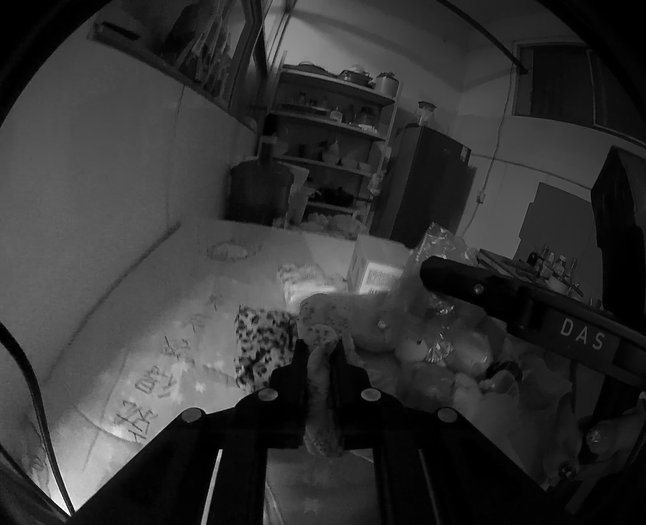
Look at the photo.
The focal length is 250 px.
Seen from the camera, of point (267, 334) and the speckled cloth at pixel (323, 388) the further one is point (267, 334).
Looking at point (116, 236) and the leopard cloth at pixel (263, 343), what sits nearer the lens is the leopard cloth at pixel (263, 343).
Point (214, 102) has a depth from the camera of 430 mm.
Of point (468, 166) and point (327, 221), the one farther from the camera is point (468, 166).
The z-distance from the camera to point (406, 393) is 154 mm.
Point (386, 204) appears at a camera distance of 2122 mm.
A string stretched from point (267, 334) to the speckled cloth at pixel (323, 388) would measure 90 mm.
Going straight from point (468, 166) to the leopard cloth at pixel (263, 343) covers 2582 mm.
